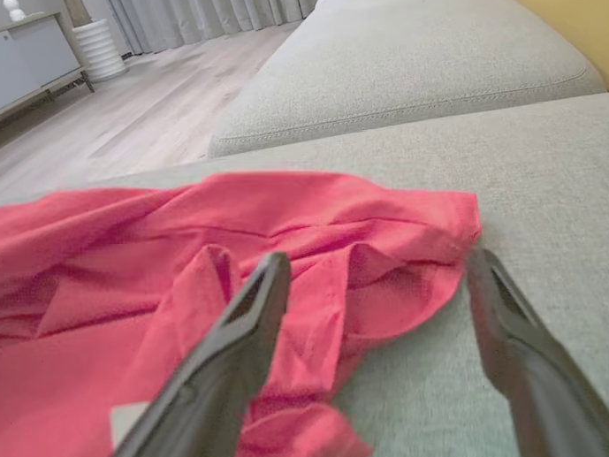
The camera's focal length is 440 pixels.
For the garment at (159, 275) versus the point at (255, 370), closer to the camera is the point at (255, 370).
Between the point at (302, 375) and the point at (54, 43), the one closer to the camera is the point at (302, 375).
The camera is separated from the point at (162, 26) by 3.76 meters.
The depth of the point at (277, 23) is 3.54 meters.
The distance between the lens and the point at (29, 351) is 0.22 meters.
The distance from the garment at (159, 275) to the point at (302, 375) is 0.11 meters.
